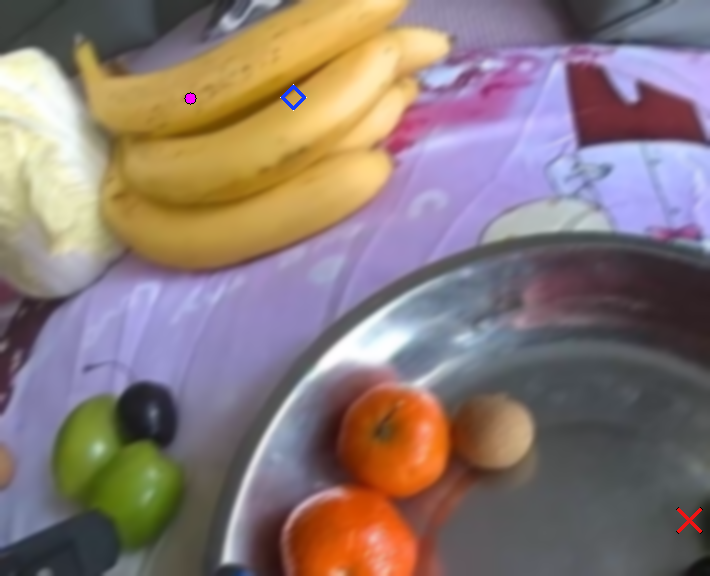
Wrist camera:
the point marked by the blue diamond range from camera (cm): 24.9
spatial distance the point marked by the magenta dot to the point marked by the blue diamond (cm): 5.2
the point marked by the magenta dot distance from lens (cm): 24.0
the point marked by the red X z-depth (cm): 12.4
